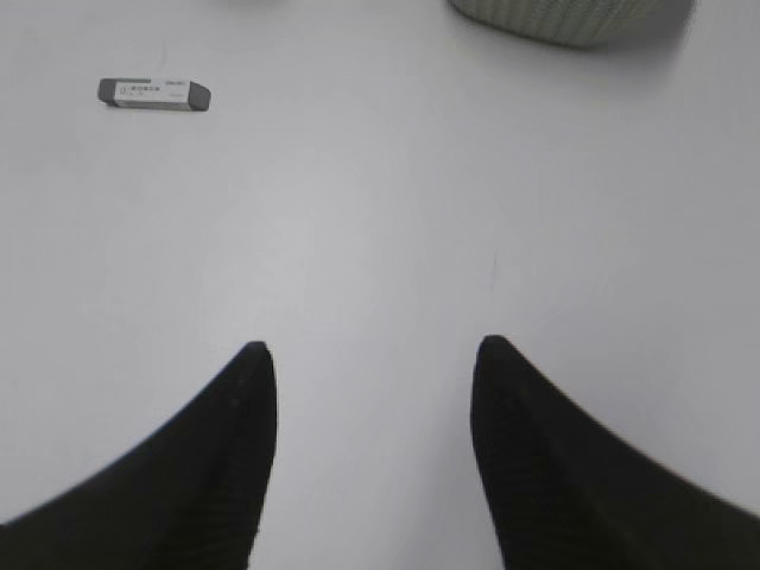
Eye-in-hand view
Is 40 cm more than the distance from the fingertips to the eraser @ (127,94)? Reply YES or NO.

YES

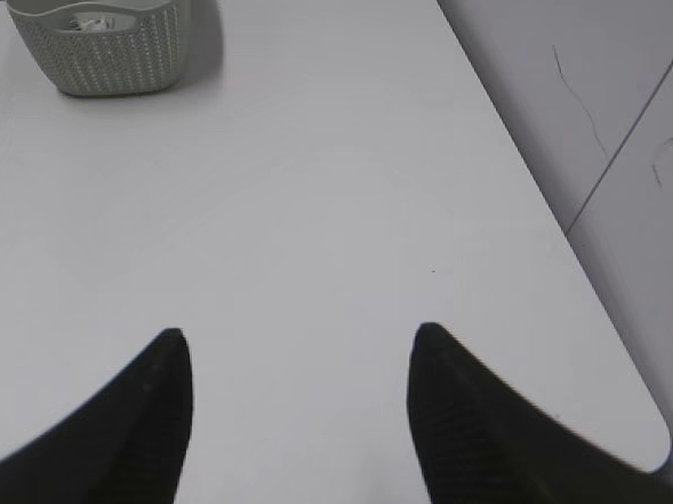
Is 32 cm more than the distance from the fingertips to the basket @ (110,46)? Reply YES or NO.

NO

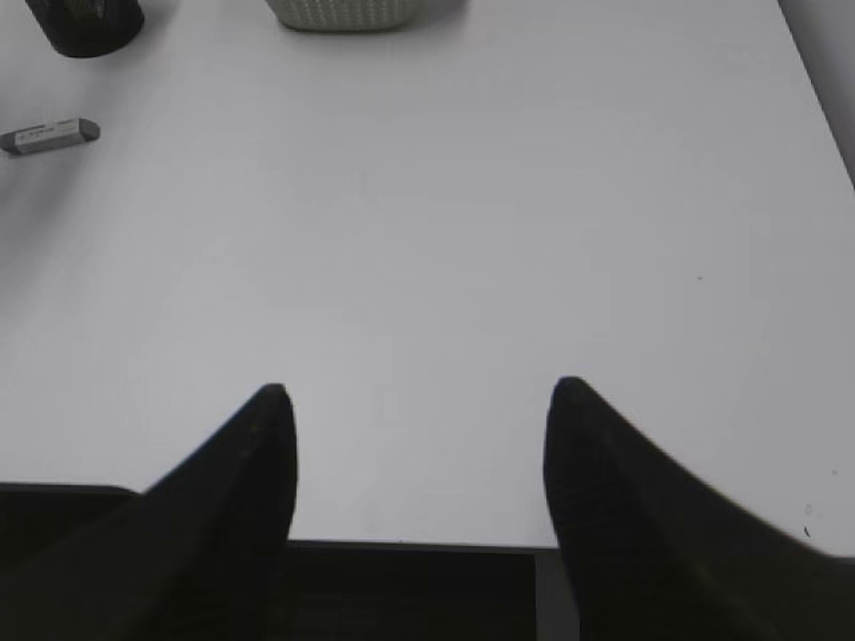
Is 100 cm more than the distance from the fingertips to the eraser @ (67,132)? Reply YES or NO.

YES

